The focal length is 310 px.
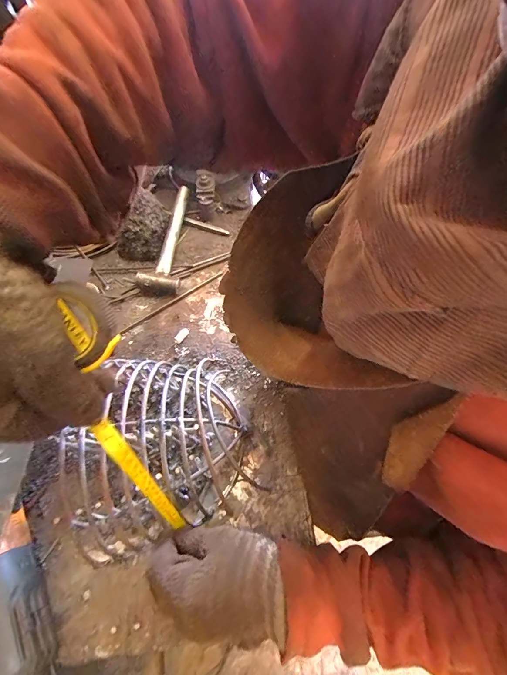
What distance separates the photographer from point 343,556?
26.4cm

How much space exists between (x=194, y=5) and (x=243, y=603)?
423mm

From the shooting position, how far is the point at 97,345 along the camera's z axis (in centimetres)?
19.5

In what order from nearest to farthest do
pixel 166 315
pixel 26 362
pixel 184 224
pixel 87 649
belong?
pixel 26 362 → pixel 87 649 → pixel 166 315 → pixel 184 224

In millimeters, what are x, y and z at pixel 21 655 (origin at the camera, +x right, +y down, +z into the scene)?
(-203, 278, 268)

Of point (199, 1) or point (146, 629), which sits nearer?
point (199, 1)

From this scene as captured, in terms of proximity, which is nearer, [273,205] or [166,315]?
[273,205]

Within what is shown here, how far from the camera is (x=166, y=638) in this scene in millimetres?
306

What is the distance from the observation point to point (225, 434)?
1.383ft

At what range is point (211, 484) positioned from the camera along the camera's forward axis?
1.271 feet

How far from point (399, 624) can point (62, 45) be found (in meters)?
0.43

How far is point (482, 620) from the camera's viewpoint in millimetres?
217

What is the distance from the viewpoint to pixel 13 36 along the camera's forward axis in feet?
0.51

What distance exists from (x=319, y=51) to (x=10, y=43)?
185 millimetres

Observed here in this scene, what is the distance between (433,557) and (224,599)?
0.18 m

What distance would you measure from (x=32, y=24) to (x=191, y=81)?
0.09 m

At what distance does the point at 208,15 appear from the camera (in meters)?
0.19

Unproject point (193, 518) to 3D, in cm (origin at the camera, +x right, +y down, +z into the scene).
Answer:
(-7.3, 21.8, 36.9)

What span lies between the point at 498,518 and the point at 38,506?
1.513 ft

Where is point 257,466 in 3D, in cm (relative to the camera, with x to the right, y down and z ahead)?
(0.5, 16.9, 40.0)

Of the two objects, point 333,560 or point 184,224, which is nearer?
point 333,560

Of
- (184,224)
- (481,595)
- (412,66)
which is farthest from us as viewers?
(184,224)

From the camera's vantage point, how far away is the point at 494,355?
11.6 centimetres
